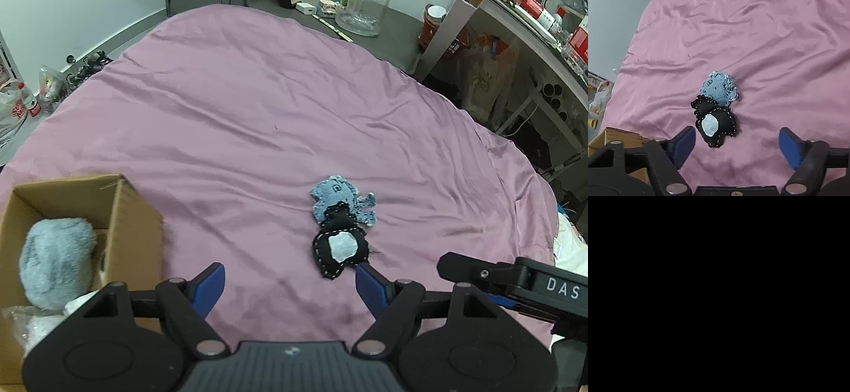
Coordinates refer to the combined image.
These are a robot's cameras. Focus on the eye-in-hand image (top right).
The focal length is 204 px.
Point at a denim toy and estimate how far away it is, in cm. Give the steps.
Position in the image: (721, 87)
Edges: (714, 100), (729, 75)
Size in the image = √((729 - 714)² + (100 - 75)²) = 29 px
True size ≈ 4.1 cm
Distance = focal length × true size / size in the image = 204 × 4.1 / 29 = 28.8 cm
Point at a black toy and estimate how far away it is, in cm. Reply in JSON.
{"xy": [716, 123], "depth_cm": 24.9}
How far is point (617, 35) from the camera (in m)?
1.336
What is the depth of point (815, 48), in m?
0.234
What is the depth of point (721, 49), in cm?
33.4
